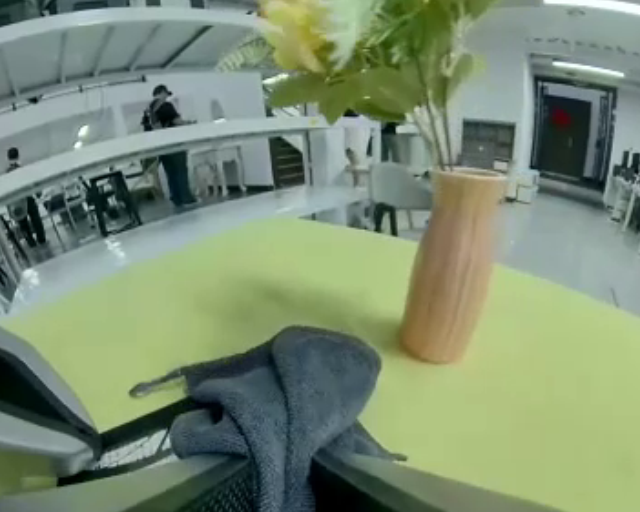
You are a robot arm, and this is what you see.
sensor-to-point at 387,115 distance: 17.2 cm
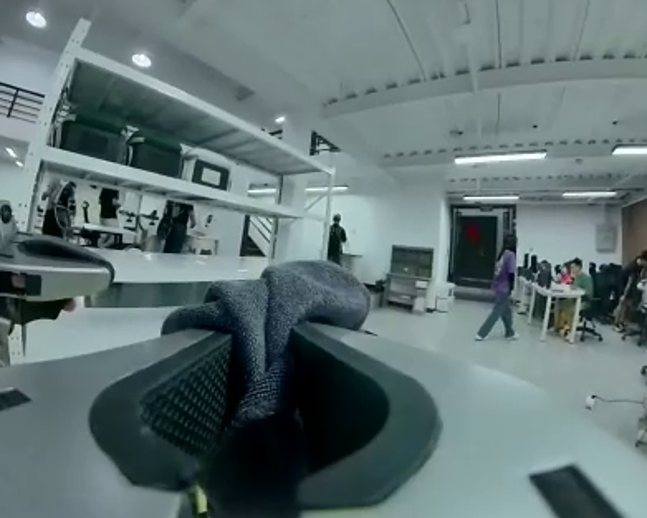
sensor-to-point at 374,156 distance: 413.9 cm
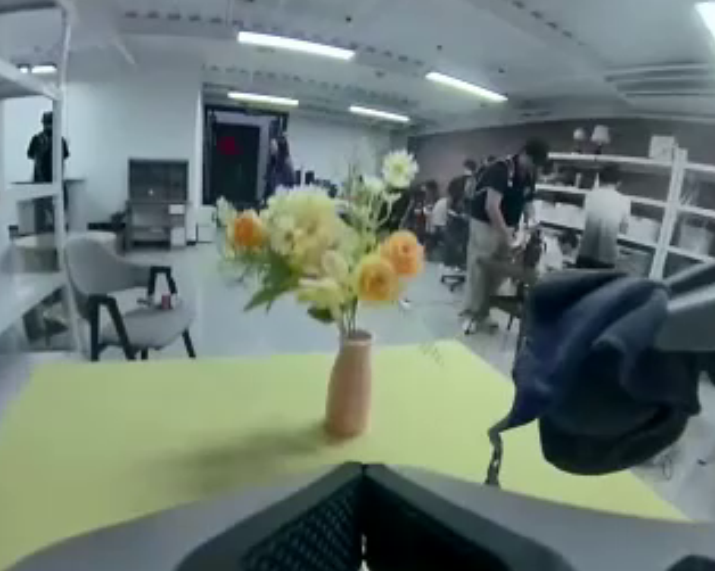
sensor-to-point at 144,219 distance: 440.2 cm
